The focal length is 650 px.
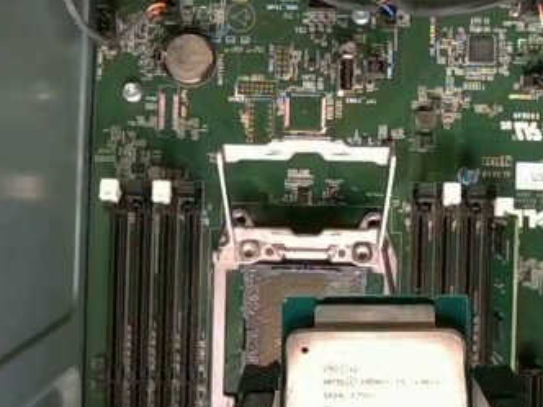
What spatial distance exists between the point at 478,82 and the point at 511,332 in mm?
106

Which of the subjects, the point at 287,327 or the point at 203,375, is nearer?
the point at 287,327

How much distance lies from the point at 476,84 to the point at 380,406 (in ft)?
0.528

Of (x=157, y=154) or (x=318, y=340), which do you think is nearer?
(x=318, y=340)

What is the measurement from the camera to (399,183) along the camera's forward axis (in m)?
0.270

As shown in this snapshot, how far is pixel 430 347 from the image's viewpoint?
150mm

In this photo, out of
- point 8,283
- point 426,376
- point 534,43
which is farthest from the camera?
point 534,43

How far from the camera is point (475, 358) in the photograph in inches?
10.69

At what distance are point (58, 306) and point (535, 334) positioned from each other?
19.4 centimetres

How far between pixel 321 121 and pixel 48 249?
11.6cm

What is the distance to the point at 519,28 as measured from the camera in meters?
0.261

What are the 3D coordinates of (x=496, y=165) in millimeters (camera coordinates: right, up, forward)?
(95, 16, 266)

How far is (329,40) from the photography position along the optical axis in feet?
0.876

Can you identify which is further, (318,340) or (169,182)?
(169,182)

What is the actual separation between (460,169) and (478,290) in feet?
0.167

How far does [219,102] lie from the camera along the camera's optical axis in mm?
272

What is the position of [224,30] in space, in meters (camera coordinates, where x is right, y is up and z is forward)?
(-0.020, 0.073, 0.270)

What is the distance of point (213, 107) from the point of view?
0.273 m

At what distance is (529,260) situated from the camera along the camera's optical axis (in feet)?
0.881

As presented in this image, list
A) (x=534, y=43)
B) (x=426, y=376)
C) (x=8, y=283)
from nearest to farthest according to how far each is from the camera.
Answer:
(x=426, y=376) < (x=8, y=283) < (x=534, y=43)

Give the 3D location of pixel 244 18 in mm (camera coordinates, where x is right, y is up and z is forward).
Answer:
(-11, 78, 269)

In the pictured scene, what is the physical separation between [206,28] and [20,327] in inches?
5.27

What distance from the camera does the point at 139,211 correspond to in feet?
0.897
